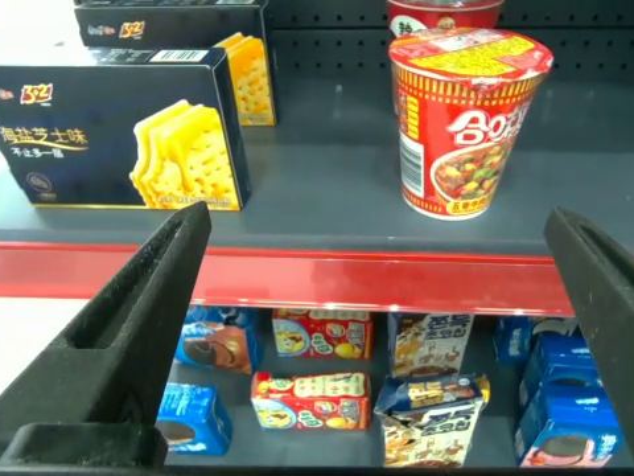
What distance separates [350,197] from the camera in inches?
12.60

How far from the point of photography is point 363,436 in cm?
58.0

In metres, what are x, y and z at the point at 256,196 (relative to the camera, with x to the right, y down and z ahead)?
(-0.045, -0.031, 0.329)

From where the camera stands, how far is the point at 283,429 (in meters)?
0.599

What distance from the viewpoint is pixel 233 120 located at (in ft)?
0.941

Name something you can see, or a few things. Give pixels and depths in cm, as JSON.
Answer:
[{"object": "dark cracker box", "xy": [106, 132], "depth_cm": 28.5}, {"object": "noodle cup", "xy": [468, 126], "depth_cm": 23.9}]

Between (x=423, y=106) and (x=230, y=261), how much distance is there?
0.512ft

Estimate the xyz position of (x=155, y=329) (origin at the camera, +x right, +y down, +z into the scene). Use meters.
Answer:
(-0.034, 0.019, 0.093)

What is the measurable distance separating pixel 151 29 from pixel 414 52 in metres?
0.238

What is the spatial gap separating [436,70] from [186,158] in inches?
6.50

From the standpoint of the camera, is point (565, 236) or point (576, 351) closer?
point (565, 236)

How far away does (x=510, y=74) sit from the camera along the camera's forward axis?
0.222 metres

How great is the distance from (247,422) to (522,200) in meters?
0.487

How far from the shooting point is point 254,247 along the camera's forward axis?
289 millimetres

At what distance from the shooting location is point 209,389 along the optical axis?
576 mm

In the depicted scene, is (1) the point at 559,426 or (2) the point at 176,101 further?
(1) the point at 559,426

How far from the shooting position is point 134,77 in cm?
26.0

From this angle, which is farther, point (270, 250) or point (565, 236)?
point (270, 250)
